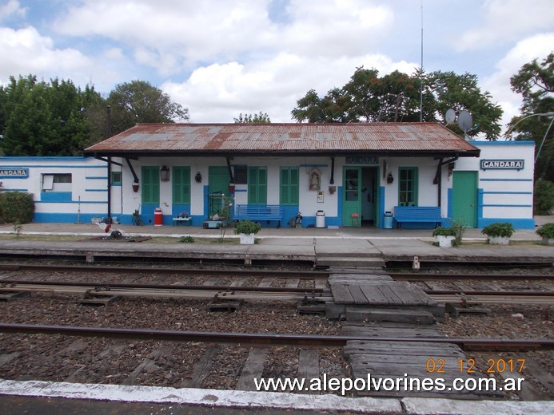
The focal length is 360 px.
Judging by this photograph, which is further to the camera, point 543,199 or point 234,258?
point 543,199

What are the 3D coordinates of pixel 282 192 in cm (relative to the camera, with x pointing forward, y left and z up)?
(1472, -23, 60)

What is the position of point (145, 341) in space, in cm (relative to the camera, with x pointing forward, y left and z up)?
(453, 163, -167)

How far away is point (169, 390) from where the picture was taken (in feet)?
10.7

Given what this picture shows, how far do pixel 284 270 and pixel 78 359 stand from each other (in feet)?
17.3

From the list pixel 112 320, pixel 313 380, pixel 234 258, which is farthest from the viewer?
pixel 234 258

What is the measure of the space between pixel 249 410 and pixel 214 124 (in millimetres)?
16019

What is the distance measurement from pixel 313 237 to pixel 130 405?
9.01 meters

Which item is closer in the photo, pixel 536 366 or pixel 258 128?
pixel 536 366

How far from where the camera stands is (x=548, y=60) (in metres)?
32.8

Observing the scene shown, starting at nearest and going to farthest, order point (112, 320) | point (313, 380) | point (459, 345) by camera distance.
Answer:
point (313, 380), point (459, 345), point (112, 320)

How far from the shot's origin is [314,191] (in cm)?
1462

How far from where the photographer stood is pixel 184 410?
298cm

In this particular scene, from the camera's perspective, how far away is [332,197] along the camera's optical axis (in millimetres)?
14602

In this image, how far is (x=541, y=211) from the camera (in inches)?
898

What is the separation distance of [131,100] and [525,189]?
27.6 metres

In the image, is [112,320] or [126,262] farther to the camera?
[126,262]

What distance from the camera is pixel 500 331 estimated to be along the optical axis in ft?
16.4

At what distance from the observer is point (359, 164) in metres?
14.6

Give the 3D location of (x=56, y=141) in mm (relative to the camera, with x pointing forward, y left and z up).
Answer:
(26438, 15998, 4782)

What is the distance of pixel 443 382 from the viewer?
342 cm

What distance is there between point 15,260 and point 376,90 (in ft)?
85.6

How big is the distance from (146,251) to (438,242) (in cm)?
795
